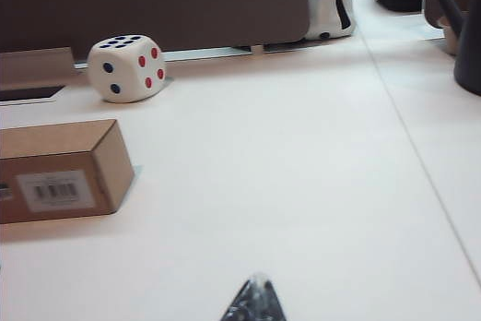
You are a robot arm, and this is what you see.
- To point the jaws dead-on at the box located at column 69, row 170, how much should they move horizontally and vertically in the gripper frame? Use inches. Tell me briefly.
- Move 8 inches to the left and 6 inches down.
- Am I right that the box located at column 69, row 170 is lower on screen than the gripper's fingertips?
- No.
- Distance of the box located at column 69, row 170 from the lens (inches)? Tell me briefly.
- I'd say 14 inches.
